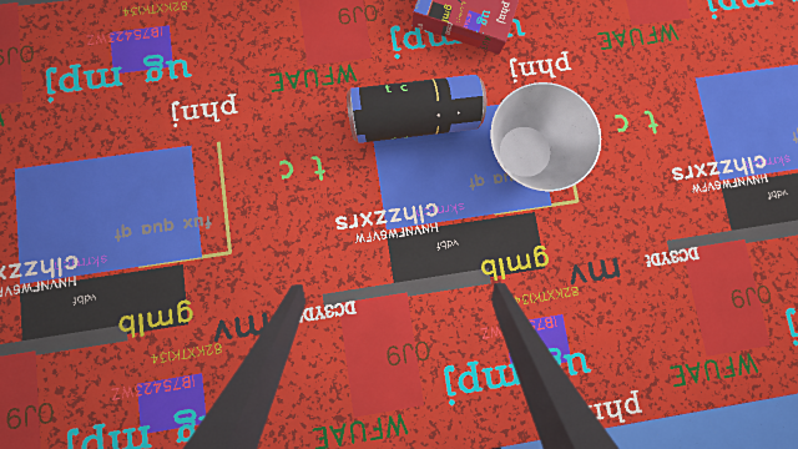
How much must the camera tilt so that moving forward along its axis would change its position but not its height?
85°.
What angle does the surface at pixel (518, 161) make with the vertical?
90°.
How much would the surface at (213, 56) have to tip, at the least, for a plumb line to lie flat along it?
90°.
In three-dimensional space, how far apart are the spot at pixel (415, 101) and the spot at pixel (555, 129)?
15.7cm.
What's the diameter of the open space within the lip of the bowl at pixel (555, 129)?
10.4cm.
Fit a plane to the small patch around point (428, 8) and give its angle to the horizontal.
1°.
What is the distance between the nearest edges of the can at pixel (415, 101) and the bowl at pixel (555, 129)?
1.1cm.
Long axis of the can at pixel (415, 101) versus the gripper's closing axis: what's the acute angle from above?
7°.
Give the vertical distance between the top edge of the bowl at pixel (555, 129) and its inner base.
4.6cm.
